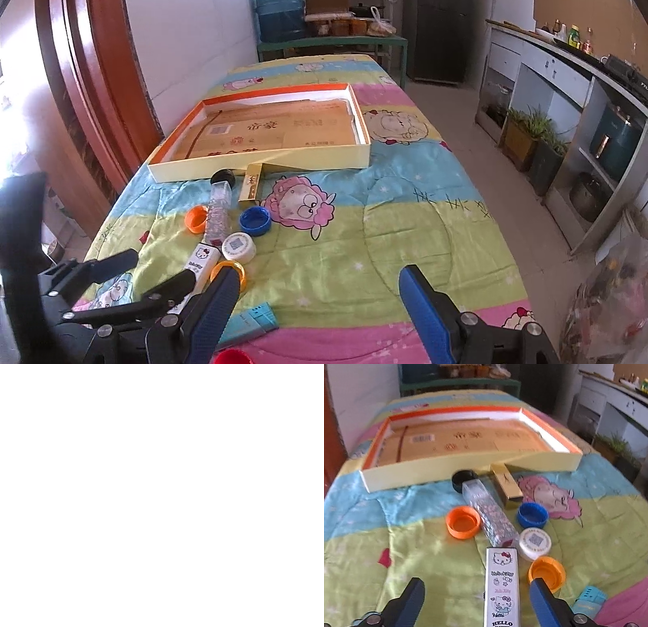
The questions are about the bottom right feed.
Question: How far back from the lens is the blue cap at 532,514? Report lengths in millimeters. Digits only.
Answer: 192

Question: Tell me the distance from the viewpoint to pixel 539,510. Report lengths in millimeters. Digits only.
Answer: 192

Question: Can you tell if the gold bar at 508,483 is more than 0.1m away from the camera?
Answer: yes

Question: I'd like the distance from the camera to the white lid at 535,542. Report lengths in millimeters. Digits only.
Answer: 154

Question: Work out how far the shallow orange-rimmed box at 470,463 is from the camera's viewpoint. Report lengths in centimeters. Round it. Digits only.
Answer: 23

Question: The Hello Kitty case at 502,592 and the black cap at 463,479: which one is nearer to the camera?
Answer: Hello Kitty case

